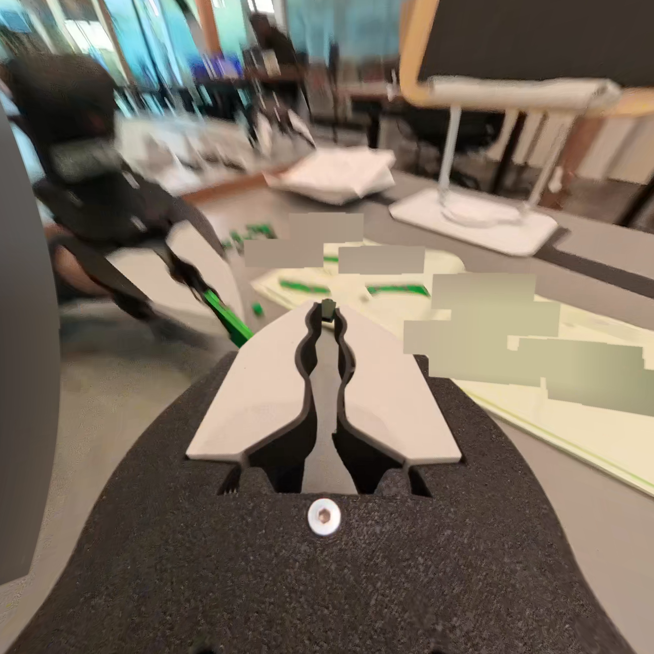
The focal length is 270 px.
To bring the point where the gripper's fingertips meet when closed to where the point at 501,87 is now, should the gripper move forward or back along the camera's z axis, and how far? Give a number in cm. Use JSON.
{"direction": "forward", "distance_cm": 18.2}

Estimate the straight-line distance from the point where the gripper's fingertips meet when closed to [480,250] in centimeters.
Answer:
33.2

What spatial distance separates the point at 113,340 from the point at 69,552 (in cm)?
17.2

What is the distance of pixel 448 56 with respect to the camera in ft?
1.195

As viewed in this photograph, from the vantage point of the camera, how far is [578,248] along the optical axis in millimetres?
379

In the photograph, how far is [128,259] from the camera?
0.190 metres

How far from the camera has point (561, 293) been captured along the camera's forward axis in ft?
1.011

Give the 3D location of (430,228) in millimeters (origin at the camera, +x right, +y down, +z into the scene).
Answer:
(160, -153, 426)

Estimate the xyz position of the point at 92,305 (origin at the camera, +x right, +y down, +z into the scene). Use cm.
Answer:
(-26.0, -2.4, 30.4)

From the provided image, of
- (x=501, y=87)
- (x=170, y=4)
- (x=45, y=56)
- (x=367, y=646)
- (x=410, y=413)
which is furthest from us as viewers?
(x=170, y=4)

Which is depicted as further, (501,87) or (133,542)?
(501,87)

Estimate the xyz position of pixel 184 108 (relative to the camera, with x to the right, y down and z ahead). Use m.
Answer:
(-2.119, -3.240, 4.068)

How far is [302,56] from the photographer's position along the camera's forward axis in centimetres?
290.3

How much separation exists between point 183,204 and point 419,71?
404mm

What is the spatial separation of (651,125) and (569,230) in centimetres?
343.4

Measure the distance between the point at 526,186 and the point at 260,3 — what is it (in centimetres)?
486.4

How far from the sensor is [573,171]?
6.031ft

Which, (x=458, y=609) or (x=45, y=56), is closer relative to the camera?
(x=458, y=609)

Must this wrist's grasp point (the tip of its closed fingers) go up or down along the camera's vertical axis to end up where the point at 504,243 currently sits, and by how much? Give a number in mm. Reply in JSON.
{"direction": "up", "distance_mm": 108}

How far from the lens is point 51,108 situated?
0.442 feet

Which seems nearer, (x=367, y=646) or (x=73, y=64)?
(x=367, y=646)

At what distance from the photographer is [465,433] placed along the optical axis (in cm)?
6.8

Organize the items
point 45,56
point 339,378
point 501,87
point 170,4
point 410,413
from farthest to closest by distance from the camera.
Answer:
point 170,4
point 501,87
point 339,378
point 45,56
point 410,413

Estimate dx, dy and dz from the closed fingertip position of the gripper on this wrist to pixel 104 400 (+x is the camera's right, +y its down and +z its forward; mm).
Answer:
(-176, 68, 74)

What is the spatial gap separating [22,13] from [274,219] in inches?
239.40

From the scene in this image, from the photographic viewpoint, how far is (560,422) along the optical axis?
197 mm

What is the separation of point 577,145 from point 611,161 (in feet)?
4.645
